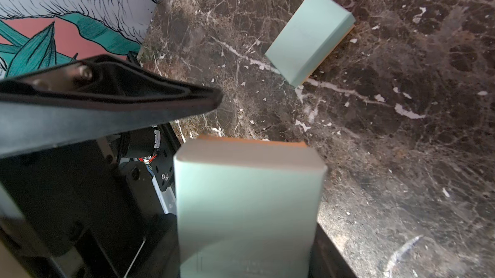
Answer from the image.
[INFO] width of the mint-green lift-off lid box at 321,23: 5.4 centimeters.
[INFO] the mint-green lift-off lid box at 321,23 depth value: 20.6 centimeters.
